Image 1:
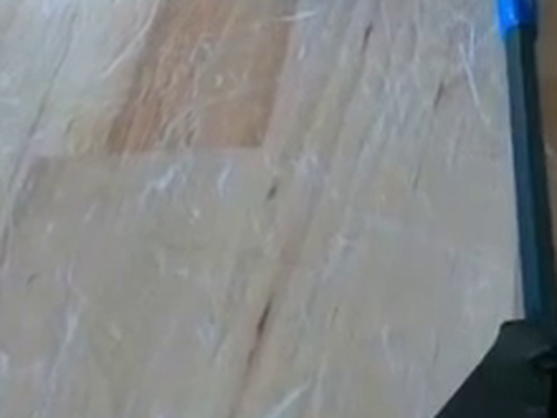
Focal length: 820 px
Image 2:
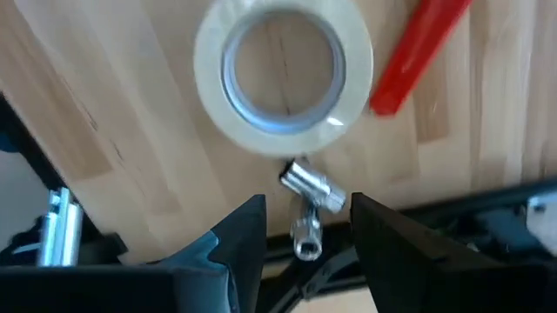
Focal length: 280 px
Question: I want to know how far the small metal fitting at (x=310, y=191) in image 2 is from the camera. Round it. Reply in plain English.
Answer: The depth is 0.24m.

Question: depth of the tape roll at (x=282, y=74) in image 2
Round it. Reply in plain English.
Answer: 0.22m, roughly.

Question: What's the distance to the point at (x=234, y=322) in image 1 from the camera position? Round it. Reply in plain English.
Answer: It's roughly 0.12m from the lens.

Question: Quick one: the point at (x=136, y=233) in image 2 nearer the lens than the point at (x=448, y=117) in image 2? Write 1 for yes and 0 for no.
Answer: 0

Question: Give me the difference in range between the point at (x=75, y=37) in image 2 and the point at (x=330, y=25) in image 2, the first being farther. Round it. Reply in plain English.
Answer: By about 0.04m.

